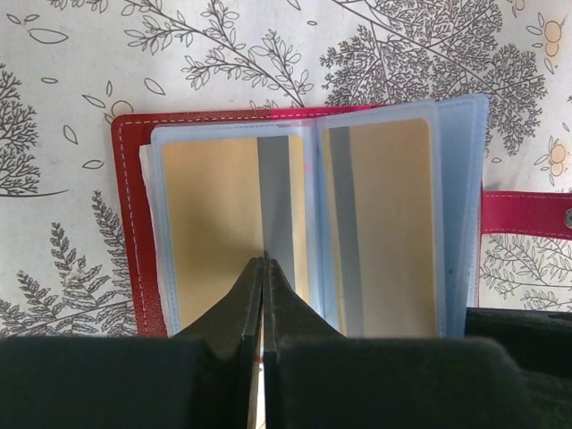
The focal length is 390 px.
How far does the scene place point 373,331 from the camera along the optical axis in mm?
141

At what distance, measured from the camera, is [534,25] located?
187mm

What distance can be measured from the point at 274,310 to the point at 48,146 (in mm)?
97

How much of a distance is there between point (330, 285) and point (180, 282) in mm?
60

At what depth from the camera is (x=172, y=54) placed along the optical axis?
13.6 centimetres

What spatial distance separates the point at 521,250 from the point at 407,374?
0.208 meters

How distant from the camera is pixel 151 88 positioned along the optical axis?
0.135m

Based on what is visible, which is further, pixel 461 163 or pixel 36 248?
pixel 36 248

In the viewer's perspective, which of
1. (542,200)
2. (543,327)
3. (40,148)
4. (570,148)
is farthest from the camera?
(570,148)

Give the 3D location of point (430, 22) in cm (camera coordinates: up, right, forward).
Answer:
(8.3, 6.2, 16.8)

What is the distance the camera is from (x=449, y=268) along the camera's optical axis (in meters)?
0.109

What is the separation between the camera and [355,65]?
160 mm

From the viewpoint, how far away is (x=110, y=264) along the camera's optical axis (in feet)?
0.456

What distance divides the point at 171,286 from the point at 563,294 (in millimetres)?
217

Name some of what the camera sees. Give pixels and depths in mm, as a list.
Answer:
- dark-red card holder [129,223]: 138 mm

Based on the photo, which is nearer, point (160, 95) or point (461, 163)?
point (461, 163)

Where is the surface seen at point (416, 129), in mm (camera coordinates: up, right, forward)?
(25, 38, 114)

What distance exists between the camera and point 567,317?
0.105m
